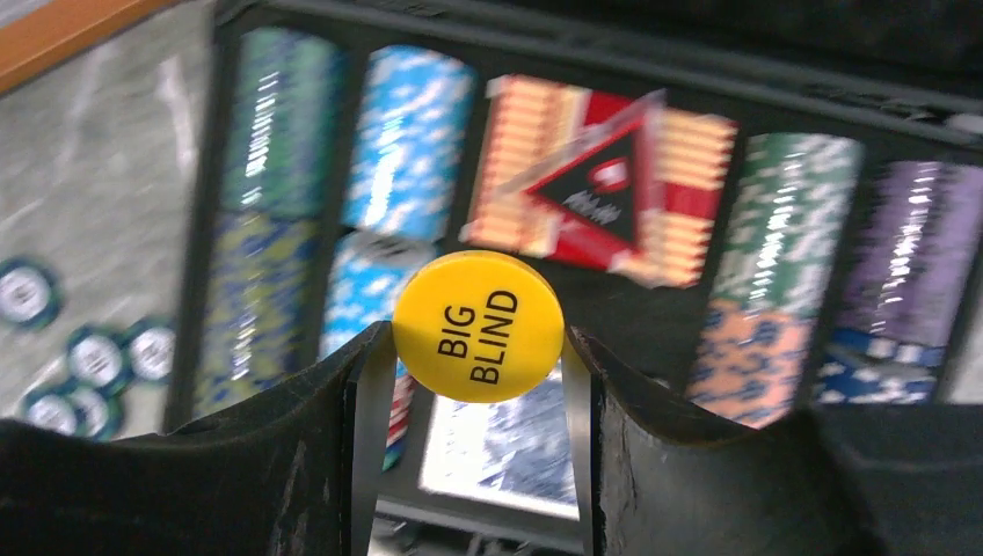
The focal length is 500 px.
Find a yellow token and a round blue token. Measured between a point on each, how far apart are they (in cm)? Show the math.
Yellow token: pixel (475, 317), depth: about 13.2 cm
Round blue token: pixel (96, 353), depth: about 27.0 cm
Difference across the image: about 21.5 cm
Depth difference = 27.0 - 13.2 = 13.8 cm
Total distance = sqrt(difference across the image^2 + depth difference^2) = sqrt(21.5^2 + 13.8^2) = 25.5 cm
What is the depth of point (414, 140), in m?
0.188
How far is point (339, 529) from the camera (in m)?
0.090
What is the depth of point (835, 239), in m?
0.191
